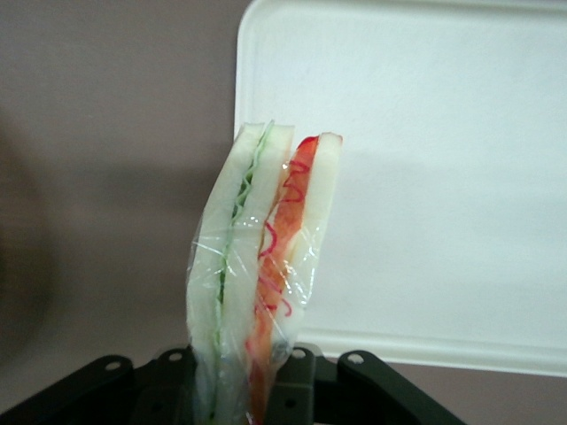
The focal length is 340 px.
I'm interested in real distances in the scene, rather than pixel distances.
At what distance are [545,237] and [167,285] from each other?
11.87 inches

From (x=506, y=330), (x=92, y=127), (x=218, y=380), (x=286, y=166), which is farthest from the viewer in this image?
(x=506, y=330)

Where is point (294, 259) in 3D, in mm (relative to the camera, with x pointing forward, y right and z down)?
(146, 4, 18)

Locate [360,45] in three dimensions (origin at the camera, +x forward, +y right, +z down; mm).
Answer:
(233, 51, -117)

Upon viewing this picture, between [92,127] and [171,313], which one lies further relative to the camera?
[171,313]

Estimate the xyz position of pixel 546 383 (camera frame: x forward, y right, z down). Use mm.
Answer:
(293, 222, 142)

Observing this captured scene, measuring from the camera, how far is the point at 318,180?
16.5 cm

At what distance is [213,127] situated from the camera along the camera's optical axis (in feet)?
0.83

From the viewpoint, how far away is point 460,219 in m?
0.26

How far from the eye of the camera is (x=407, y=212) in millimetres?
261

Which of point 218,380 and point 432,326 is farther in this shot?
point 432,326

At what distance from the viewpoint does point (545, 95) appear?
23.6 centimetres

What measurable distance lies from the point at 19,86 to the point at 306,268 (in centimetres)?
26.0

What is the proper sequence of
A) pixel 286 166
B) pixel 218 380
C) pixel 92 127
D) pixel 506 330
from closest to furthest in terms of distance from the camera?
pixel 218 380, pixel 286 166, pixel 92 127, pixel 506 330

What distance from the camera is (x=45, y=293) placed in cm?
29.4

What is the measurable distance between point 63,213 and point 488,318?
35.6 centimetres

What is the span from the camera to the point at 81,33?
24.2 cm

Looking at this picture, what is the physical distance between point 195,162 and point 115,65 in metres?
0.09

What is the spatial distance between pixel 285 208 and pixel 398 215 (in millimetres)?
135

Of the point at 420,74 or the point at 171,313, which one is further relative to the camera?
the point at 171,313

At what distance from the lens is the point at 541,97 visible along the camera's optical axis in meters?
0.24

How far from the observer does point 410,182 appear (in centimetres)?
25.5

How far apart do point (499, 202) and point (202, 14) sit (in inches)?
9.97
